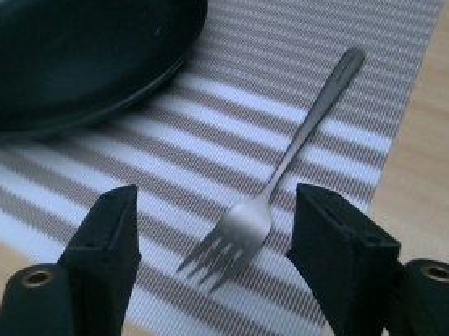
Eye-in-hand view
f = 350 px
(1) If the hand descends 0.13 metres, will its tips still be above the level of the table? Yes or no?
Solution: No
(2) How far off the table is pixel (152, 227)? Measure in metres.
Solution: 0.000 metres
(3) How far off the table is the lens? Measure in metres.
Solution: 0.166 metres
